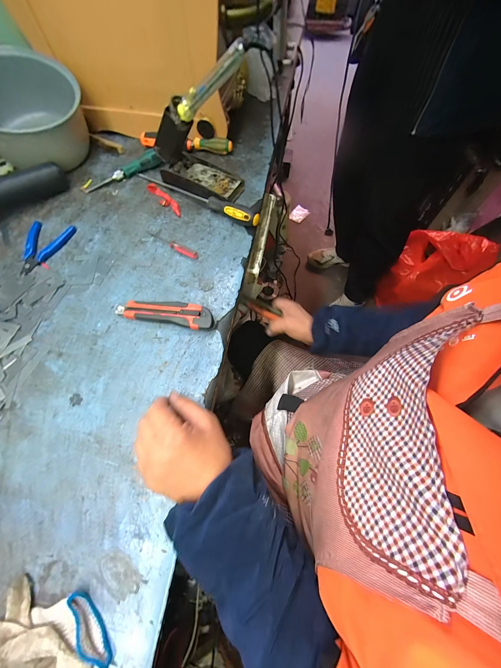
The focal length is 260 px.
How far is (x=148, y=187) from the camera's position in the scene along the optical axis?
0.535 metres

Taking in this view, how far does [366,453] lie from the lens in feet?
0.760

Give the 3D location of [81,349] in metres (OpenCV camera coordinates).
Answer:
(-0.260, 0.023, 0.397)

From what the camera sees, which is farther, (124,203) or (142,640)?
(124,203)

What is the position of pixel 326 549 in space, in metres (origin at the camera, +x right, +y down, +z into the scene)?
(0.069, 0.193, 0.231)

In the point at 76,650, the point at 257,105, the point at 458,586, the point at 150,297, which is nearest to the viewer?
the point at 458,586

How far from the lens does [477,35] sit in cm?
54.9

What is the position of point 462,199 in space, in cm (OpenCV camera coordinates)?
(107.5, -68.4, 130.6)

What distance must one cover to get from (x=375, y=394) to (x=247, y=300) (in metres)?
0.365

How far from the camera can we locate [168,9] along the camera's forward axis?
0.418 meters

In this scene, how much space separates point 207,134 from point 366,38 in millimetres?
667

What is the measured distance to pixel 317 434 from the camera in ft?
1.178

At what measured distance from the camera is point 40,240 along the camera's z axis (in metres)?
0.488

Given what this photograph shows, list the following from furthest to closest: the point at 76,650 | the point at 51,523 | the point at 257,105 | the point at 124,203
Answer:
the point at 257,105 → the point at 124,203 → the point at 51,523 → the point at 76,650

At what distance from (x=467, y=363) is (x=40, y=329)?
551mm

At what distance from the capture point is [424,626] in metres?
0.137

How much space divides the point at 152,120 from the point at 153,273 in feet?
1.309

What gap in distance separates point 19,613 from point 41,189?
0.649 meters

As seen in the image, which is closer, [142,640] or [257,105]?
[142,640]

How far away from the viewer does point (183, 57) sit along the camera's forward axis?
18.45 inches

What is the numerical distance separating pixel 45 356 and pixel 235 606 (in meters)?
0.402

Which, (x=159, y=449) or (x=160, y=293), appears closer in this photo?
(x=159, y=449)

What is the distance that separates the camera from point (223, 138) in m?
0.578
